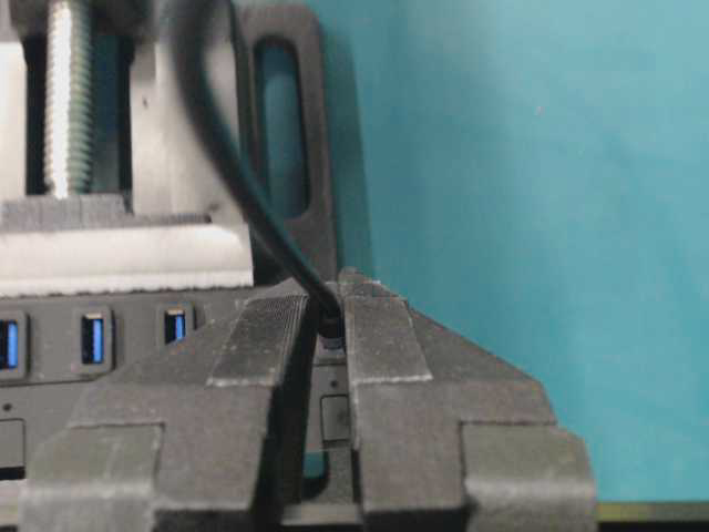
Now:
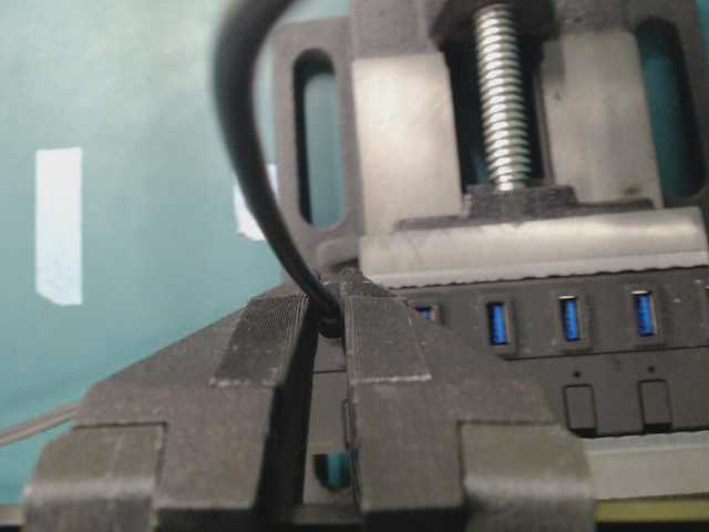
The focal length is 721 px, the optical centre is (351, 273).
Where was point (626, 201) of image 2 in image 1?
[191, 215]
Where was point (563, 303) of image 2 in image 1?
[89, 322]
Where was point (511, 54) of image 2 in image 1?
[82, 52]
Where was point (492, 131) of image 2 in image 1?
[50, 130]
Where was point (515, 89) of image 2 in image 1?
[82, 89]
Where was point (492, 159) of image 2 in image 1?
[47, 161]
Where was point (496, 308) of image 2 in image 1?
[10, 327]
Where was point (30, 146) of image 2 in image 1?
out of view
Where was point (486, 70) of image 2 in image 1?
[53, 66]
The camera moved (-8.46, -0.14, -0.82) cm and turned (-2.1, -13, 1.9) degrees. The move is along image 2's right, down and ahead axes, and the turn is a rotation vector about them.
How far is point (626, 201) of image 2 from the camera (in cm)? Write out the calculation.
Same point in image 1: (191, 215)
Lens distortion: small
With the camera's turn undone = (191, 215) rotated by (2.1, 13, -1.9) degrees = (355, 192)
Disparity in x = 355 - 626 = -271 px
Pixels from centre = 355 - 351 = 4 px
Depth = (focal length · move right - pixels from centre · move ahead) / disparity = (721 · (-8.46) - 4 · (-0.82)) / (-271) = (-6099.66 - (-3.28)) / (-271) = -6096.38 / (-271) = 22.5 cm
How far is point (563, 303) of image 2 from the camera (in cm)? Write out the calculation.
Same point in image 1: (89, 322)
Lens distortion: small
With the camera's turn undone = (89, 322) rotated by (2.1, 13, -1.9) degrees = (264, 299)
Disparity in x = 264 - 563 = -299 px
Pixels from centre = 264 - 351 = -87 px
Depth = (focal length · move right - pixels from centre · move ahead) / disparity = (721 · (-8.46) - (-87) · (-0.82)) / (-299) = (-6099.66 - 71.34) / (-299) = -6171 / (-299) = 20.6 cm
